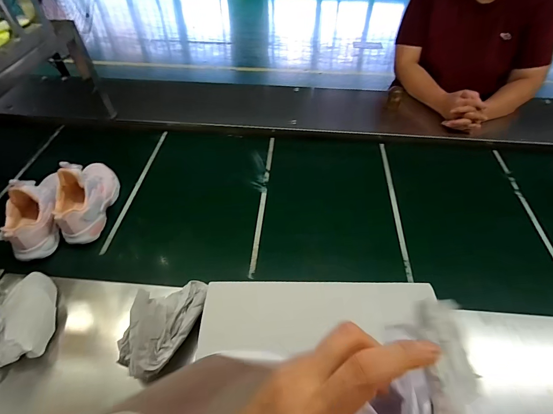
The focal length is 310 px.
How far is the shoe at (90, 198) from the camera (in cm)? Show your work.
Opposite edges: (86, 165), (86, 243)
True size across the line of sight ≈ 16.8 cm
Apparent size = 243 − 165 = 78 px
Distance from the camera = focal length × true size ÷ apparent size = 310 × 16.8 ÷ 78 = 66.8 cm
